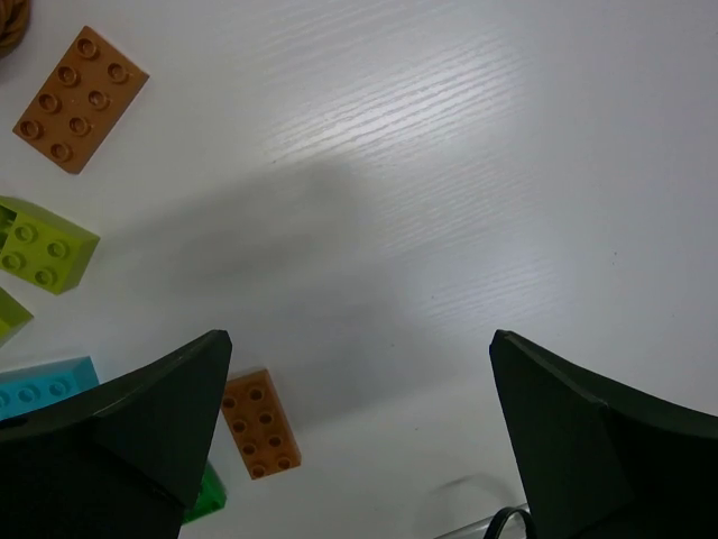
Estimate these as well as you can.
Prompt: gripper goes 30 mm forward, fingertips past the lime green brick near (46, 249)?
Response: No

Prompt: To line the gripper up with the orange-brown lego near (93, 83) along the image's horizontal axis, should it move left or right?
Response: Left

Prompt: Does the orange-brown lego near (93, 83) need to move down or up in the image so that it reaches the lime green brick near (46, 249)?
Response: Down

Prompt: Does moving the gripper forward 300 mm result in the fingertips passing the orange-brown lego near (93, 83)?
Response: Yes

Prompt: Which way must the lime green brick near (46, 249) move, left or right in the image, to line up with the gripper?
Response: Right

